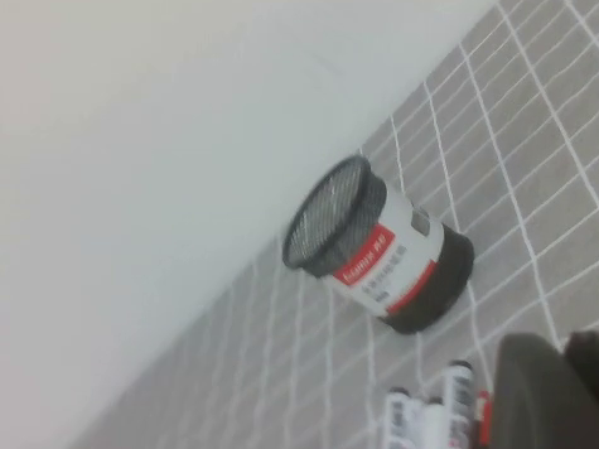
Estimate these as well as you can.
Would you mind estimating how wide the pen holder is in inches?
Answer:
The pen holder: about 2.9 inches.
Give me the longest visible dimension of the pen holder. (in inches)
Answer:
Maybe 4.9 inches.
Find the distance between the grey checked cloth and the camera. (in inches)
Answer:
18.9 inches from the camera.
